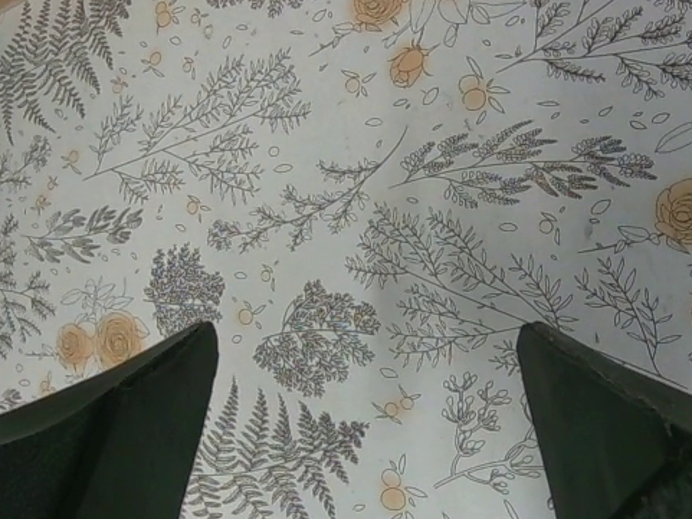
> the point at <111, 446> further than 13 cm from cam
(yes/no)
no
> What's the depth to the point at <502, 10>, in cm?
Depth: 25.3 cm.
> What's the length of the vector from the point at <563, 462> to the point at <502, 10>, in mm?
Best guess: 209 mm.
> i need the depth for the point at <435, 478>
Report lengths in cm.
It's 25.9 cm away.
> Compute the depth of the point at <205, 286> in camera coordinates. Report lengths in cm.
Roughly 32.3 cm.
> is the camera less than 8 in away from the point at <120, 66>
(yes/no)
no
